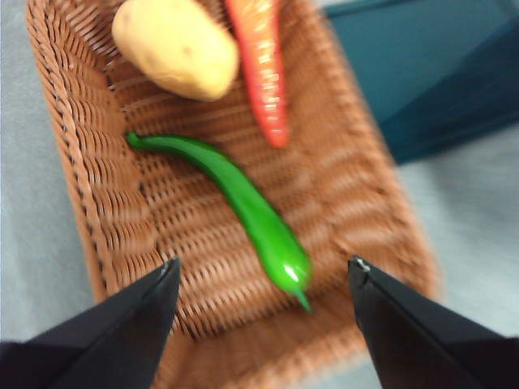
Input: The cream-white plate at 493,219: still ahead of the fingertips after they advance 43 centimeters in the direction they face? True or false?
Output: I can't tell, because I don't see any cream-white plate.
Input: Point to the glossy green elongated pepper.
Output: 236,198
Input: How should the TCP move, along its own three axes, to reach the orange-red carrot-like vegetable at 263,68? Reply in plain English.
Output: The orange-red carrot-like vegetable at 263,68 is 0.1 centimeters to the left, 6.4 centimeters up and 18.4 centimeters forward.
